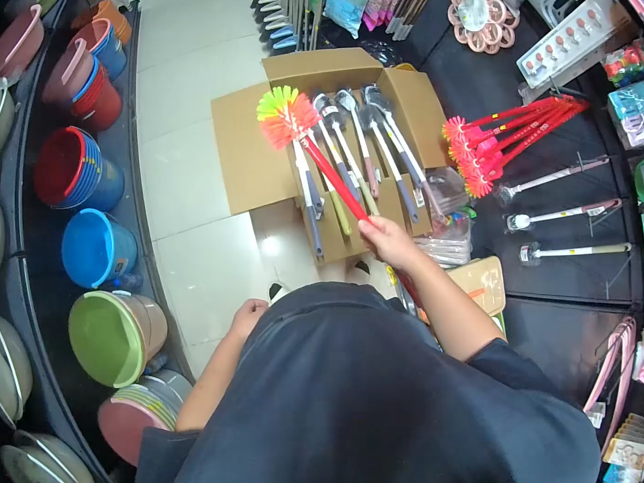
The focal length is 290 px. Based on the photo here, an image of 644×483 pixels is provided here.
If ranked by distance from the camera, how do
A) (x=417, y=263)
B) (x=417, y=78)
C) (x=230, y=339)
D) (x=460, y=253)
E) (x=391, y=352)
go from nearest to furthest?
(x=391, y=352) → (x=417, y=263) → (x=230, y=339) → (x=417, y=78) → (x=460, y=253)

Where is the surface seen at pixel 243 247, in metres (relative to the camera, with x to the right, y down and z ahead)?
(-0.390, 0.030, 1.379)

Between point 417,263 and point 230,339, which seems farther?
point 230,339

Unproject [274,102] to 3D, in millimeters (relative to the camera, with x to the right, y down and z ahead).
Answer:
(-72, -211, 392)

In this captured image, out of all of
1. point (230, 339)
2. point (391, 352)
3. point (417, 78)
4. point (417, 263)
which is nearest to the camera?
point (391, 352)

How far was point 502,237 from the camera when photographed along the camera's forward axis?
1.03 meters

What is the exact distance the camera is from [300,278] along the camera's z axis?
1.41 m

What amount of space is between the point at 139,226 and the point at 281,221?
739 mm

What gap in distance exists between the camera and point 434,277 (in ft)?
1.39

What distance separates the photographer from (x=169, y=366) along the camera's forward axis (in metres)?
1.10

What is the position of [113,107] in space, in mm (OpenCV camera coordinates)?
(-1073, -679, 1044)

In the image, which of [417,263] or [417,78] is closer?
[417,263]

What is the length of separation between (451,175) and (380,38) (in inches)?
29.77

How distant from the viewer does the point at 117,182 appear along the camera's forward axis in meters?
1.08

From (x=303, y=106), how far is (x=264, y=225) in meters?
1.07

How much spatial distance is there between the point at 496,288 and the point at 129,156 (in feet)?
6.20

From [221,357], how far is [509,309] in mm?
1234

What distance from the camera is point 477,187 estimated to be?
0.81 metres

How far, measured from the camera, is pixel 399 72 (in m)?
0.92

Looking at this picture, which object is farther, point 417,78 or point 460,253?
point 460,253

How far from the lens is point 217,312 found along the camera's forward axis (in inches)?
52.67

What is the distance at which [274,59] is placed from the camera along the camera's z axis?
0.92 m

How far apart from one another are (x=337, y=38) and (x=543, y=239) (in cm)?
134.9
